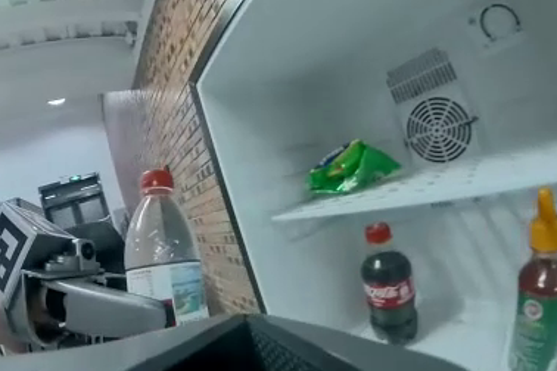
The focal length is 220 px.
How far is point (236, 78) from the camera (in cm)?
26.2
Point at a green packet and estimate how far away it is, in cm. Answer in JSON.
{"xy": [354, 167], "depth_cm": 24.4}
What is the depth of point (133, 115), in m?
2.079
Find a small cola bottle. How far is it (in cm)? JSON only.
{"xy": [385, 286], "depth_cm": 21.9}
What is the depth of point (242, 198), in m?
0.276
